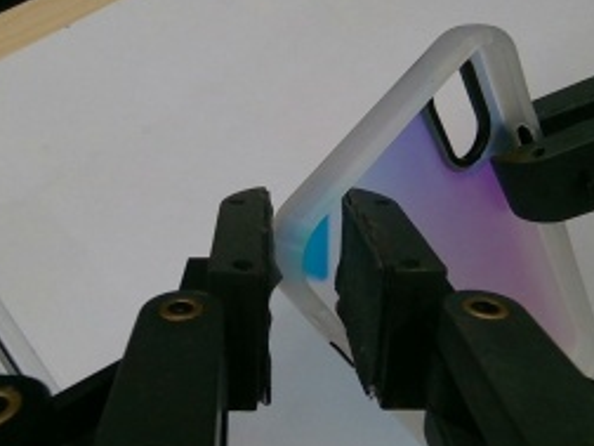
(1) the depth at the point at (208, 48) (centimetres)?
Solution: 37.5
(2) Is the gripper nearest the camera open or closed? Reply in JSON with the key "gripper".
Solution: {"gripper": "open"}
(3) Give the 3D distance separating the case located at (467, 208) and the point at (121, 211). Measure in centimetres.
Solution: 20.4
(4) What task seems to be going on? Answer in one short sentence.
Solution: Robot grippers seem to be handling a phone case, perhaps passing it from one to the other.
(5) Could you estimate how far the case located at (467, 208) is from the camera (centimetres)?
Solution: 13.7
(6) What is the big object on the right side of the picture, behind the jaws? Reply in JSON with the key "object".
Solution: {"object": "phone case"}
